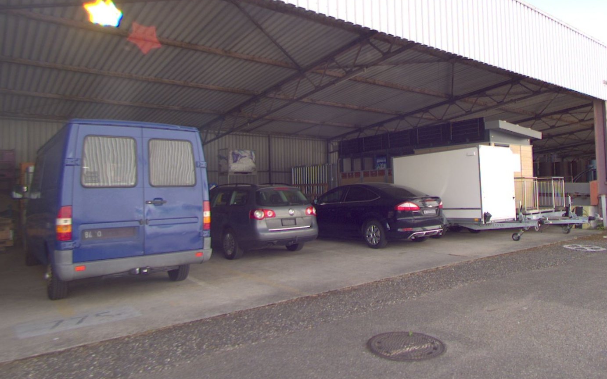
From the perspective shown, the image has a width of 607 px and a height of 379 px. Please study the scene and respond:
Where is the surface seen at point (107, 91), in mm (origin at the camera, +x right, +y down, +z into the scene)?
(-6300, -3084, 14555)

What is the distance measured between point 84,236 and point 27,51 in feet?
26.4

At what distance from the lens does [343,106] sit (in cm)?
1806

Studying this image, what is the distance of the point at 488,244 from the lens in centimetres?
989

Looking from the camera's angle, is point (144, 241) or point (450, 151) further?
point (450, 151)

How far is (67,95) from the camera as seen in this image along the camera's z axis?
14708 millimetres

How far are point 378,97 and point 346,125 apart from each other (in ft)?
13.9

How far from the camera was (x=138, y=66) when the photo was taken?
12583mm

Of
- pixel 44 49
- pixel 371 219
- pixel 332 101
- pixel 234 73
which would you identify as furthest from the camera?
pixel 332 101

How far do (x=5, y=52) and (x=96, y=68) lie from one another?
2.05 meters

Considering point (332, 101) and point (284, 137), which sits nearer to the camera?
point (332, 101)

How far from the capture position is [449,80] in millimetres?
15631

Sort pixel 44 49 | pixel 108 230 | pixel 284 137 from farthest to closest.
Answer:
1. pixel 284 137
2. pixel 44 49
3. pixel 108 230

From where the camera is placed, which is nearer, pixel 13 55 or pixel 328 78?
pixel 13 55

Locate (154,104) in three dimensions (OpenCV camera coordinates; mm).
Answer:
(-5380, -2988, 16232)

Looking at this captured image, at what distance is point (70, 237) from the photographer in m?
5.45

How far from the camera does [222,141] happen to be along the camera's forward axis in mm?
20903

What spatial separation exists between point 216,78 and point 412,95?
8.00 m

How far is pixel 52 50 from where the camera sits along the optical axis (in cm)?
1126

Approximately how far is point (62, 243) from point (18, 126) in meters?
13.6

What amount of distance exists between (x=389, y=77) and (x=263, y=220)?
28.5 ft

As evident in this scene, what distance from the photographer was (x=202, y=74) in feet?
44.6

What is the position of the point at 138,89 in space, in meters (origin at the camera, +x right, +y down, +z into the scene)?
(-5.31, -3.16, 14.50)
